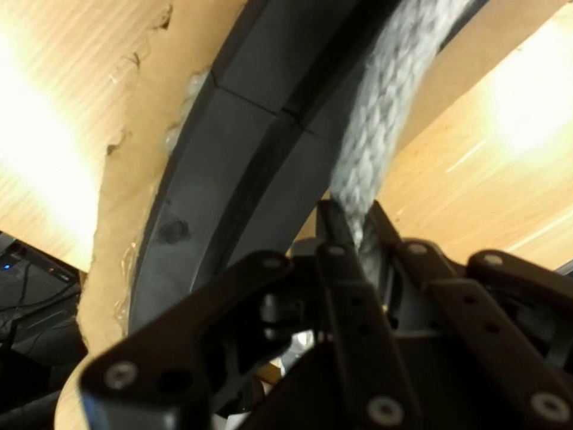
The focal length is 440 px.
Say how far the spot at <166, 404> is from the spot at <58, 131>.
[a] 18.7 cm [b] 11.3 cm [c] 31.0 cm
[a] 18.7 cm
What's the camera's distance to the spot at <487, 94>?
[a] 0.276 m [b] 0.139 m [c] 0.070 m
[a] 0.276 m
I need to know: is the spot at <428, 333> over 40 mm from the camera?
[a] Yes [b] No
[a] Yes
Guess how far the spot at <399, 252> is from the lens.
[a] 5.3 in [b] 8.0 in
[a] 5.3 in
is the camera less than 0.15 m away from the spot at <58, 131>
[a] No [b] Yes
[a] No
